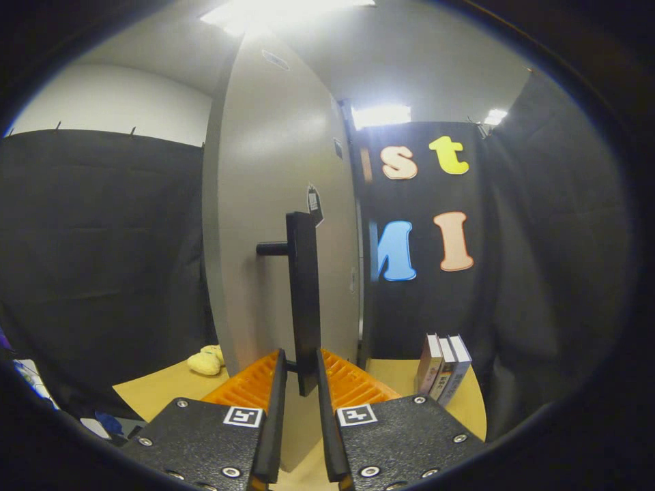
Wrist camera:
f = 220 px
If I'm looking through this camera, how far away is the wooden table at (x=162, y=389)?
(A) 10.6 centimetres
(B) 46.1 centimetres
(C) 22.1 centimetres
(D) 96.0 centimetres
(B) 46.1 centimetres
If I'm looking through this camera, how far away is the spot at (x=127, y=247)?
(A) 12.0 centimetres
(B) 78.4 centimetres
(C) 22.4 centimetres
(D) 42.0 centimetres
(B) 78.4 centimetres
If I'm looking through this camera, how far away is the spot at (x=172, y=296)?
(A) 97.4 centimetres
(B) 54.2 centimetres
(A) 97.4 centimetres
